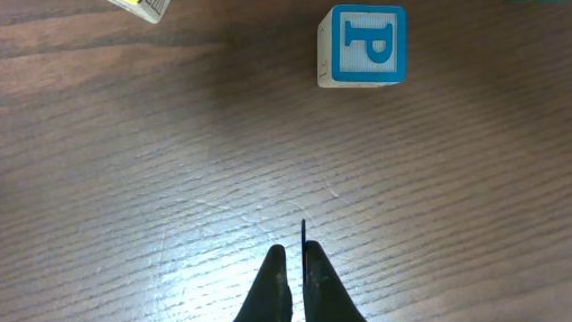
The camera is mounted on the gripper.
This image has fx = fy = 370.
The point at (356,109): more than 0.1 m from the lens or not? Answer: Yep
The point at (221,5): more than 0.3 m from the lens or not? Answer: Nope
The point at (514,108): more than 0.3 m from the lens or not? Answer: Nope
